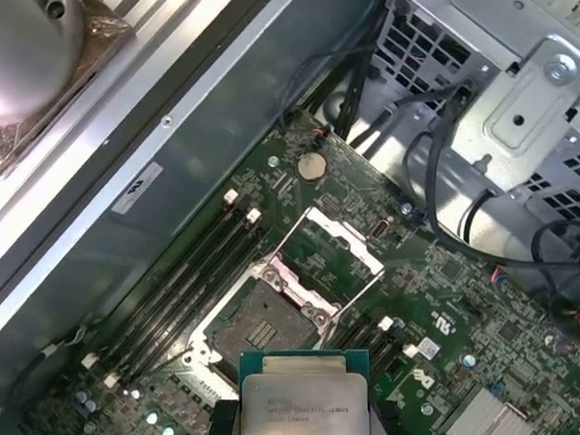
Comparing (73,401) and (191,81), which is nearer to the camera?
(191,81)

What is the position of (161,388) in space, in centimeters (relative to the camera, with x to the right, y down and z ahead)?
(-8.9, 11.8, 30.4)

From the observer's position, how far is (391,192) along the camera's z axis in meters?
0.327

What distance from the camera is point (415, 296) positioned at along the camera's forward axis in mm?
318

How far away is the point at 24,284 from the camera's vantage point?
171 mm

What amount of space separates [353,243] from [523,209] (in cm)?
13.3

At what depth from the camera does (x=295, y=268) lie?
1.047ft

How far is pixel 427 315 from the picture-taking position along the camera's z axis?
316mm

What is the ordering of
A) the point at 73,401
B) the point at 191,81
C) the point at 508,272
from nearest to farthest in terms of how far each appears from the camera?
the point at 191,81, the point at 73,401, the point at 508,272

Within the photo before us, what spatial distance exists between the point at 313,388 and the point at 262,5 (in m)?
0.148

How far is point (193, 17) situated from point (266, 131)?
122 millimetres

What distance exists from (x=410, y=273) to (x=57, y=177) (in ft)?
0.913

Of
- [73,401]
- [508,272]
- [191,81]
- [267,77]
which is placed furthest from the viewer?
[508,272]

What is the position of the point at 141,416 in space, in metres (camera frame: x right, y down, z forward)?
(-0.104, 0.139, 0.305)

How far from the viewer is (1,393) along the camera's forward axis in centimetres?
24.7

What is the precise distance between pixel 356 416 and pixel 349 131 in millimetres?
242

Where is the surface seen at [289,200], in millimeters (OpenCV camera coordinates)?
(0, -12, 327)

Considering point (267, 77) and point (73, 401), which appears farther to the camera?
point (73, 401)

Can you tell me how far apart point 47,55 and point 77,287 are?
0.185 m

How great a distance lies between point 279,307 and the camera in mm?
312

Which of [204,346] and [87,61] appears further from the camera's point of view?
[87,61]

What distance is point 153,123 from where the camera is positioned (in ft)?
0.589

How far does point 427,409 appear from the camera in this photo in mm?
307
